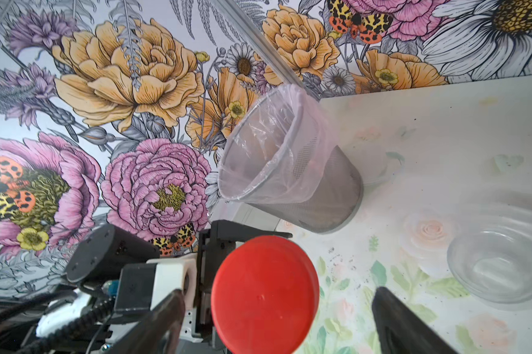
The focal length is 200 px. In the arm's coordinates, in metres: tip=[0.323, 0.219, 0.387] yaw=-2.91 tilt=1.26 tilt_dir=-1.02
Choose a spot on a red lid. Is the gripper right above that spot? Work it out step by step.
Red lid: at (264, 295)
Spot straight below the gripper: (455, 337)
Gap right in the image ~ -0.024 m
Gap up in the image ~ 0.006 m
Image right, in the arm's axes = (cos(yaw), sin(yaw)) = (cos(-2.91), sin(-2.91)) = (-0.973, -0.230)
Image up, in the arm's axes = (-sin(yaw), cos(yaw)) = (0.230, -0.973)
Move = gap right * image right + gap up * image up = -0.024 * (-0.973, -0.230) + 0.006 * (0.230, -0.973) = (0.025, 0.000) m
Goal = tip + move = (0.323, 0.219) + (0.025, 0.000) = (0.348, 0.219) m
Length of the move = sqrt(0.025**2 + 0.000**2) = 0.025 m
Lined up (within 0.02 m)? 0.025 >= 0.02, so no
